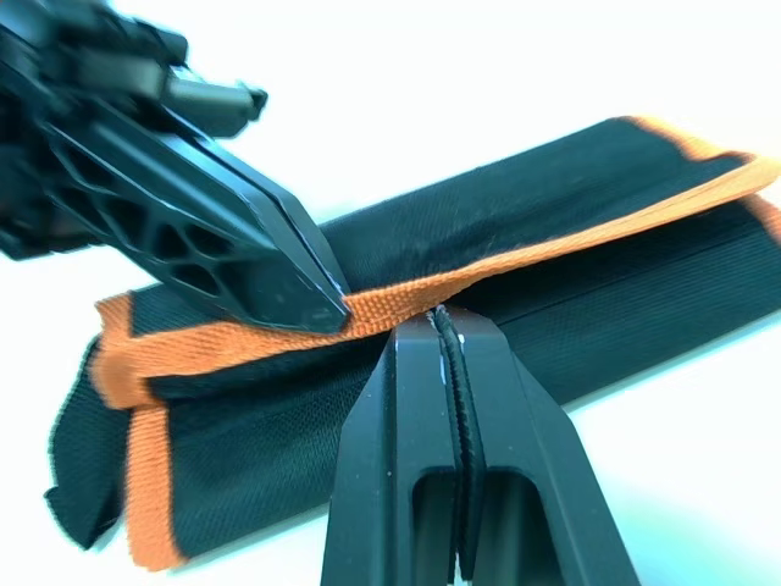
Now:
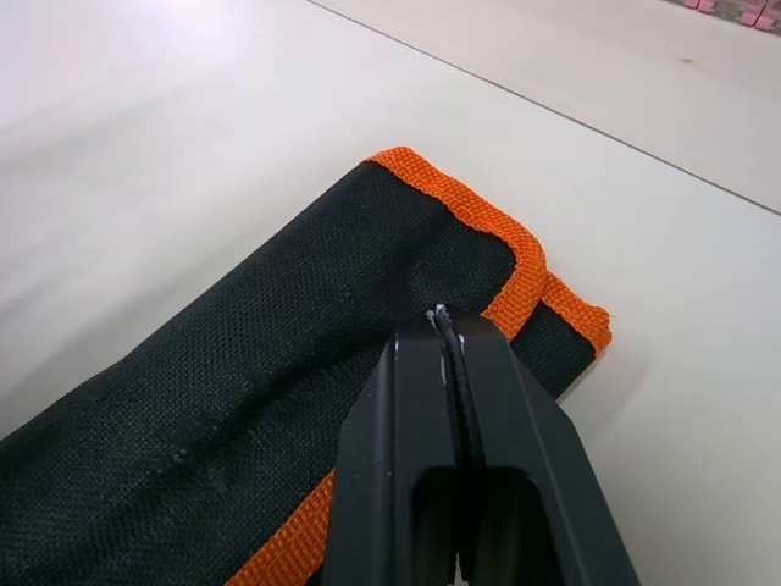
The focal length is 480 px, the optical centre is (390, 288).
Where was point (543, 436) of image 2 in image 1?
on the gripper
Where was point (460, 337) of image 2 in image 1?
on the gripper
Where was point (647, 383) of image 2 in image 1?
out of view
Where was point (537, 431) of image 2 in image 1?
on the gripper
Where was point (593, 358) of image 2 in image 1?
out of view
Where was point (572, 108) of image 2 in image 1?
out of view
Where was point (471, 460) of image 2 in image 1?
on the gripper
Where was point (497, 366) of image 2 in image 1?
on the gripper
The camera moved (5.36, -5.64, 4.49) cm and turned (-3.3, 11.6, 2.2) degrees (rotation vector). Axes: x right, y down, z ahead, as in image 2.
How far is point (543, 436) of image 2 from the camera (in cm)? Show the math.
Match in image 1: it moves with the camera, so can't triangulate
Depth ≈ 6.1 cm
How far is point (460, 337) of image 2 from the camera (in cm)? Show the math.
Match in image 1: it moves with the camera, so can't triangulate
Depth ≈ 7.6 cm
